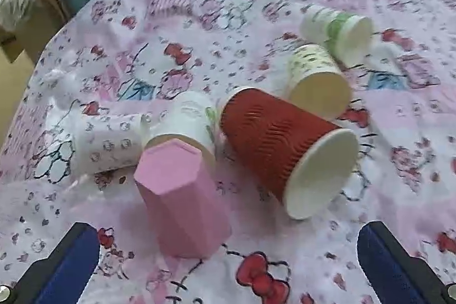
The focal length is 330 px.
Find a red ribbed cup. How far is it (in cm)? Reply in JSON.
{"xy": [268, 131], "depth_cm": 27.0}
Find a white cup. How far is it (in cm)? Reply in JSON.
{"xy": [345, 34], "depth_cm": 37.1}
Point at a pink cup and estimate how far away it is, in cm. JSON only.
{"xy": [186, 210], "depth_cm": 22.9}
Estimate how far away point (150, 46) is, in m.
0.499
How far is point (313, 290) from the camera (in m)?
0.230
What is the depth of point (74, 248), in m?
0.093
